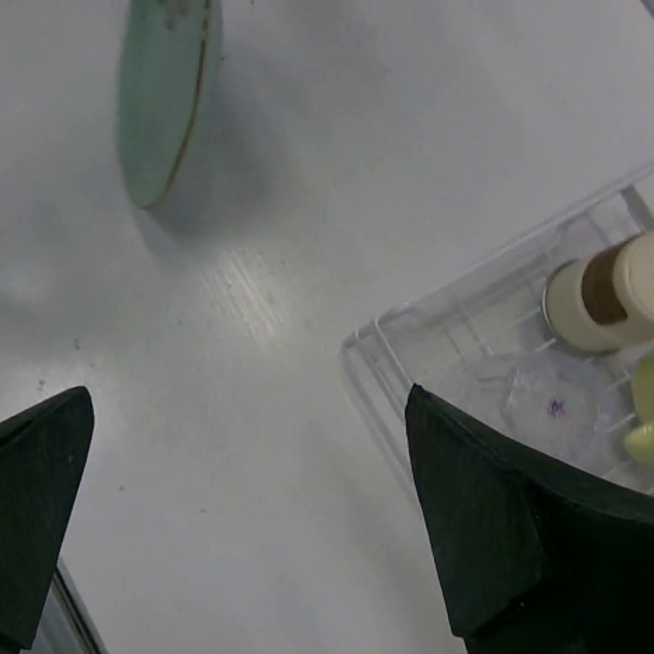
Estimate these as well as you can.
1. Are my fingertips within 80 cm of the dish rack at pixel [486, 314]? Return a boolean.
true
